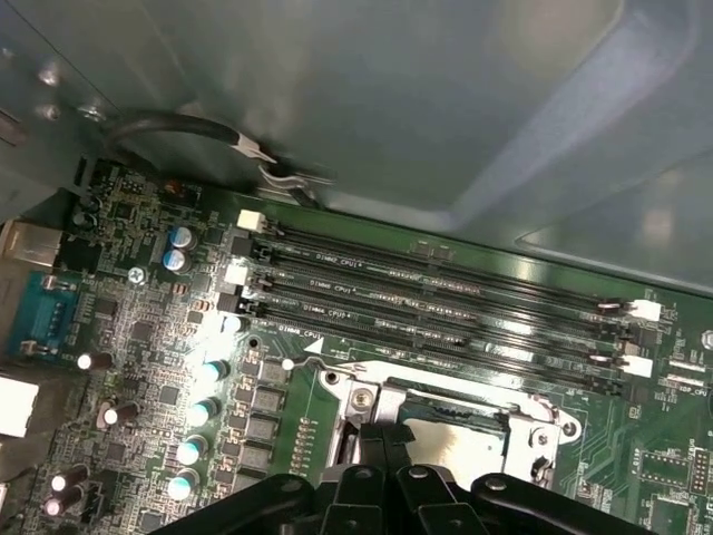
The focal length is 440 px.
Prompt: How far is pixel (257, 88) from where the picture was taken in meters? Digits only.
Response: 0.102

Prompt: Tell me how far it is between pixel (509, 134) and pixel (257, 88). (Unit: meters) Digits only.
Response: 0.058

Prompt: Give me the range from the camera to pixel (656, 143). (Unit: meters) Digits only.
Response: 0.081

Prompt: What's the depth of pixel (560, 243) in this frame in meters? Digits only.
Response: 0.158

